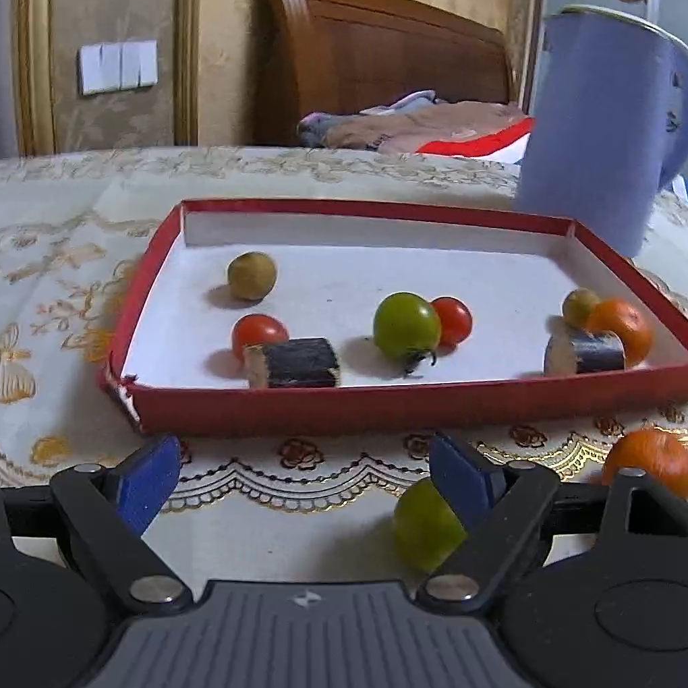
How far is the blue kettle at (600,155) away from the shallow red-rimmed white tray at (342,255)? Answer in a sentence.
It's about 0.267 meters.
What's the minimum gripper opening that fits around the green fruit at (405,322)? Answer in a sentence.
I'd say 0.037 meters.
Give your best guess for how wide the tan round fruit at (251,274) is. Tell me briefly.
0.028 meters or so.
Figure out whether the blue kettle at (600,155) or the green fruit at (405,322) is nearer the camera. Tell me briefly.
The green fruit, I think.
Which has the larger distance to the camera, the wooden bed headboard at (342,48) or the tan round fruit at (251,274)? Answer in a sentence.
I'd go with the wooden bed headboard.
